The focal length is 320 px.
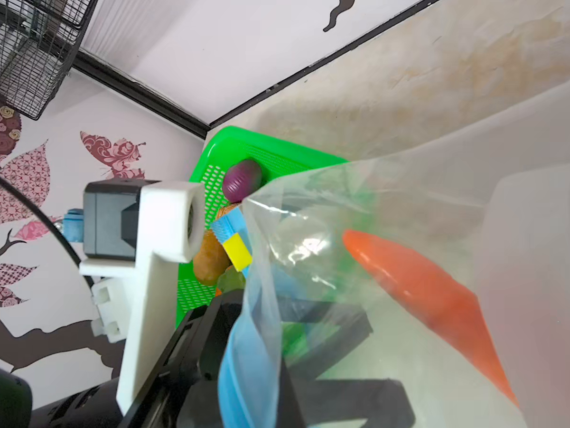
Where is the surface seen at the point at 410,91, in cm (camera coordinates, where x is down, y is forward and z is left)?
(-13.9, 38.2, -14.8)

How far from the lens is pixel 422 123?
0.357m

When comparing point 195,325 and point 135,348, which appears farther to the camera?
point 195,325

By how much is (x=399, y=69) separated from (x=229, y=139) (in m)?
0.261

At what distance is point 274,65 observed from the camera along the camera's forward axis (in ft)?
1.977

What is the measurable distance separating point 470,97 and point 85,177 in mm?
718

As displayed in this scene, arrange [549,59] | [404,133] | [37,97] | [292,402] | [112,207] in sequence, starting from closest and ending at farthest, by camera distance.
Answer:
[292,402]
[112,207]
[549,59]
[404,133]
[37,97]

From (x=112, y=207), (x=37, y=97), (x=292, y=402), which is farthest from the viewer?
(x=37, y=97)

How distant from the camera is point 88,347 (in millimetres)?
666

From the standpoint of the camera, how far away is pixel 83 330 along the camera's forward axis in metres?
0.662

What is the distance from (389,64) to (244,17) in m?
0.265

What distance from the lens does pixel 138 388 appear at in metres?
0.134

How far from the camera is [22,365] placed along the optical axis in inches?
23.32

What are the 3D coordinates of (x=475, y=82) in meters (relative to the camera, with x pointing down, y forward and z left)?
(-0.125, 0.326, -0.191)

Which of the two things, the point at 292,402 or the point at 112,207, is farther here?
the point at 112,207

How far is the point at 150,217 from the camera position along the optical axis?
0.417 feet

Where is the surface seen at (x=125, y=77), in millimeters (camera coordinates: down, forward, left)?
(-308, 715, 384)

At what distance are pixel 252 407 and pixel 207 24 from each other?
23.96 inches

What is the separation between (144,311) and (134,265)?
1.8 cm

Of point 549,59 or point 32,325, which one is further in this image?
point 32,325

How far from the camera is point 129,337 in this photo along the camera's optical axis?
13.0 cm

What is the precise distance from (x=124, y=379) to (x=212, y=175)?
438 millimetres

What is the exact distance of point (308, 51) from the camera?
556 mm
